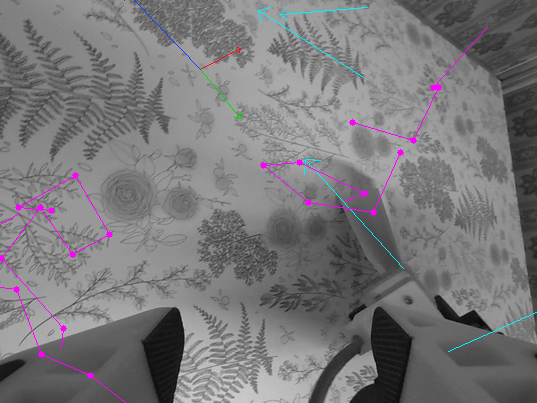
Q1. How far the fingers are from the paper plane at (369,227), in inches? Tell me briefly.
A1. Close to 11.2 inches.

